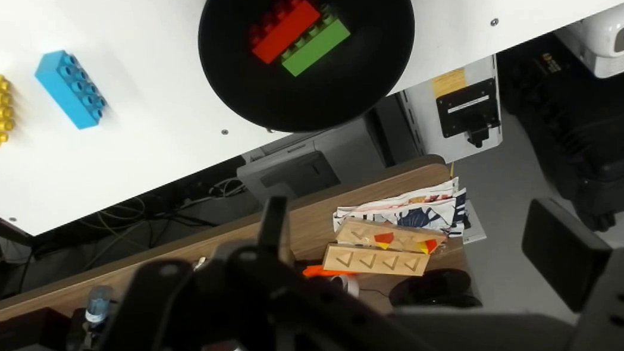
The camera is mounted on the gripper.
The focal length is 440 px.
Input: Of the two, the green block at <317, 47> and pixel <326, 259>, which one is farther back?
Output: pixel <326, 259>
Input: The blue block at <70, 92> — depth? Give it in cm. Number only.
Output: 39.0
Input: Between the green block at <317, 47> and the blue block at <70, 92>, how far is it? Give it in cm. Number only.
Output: 21.9
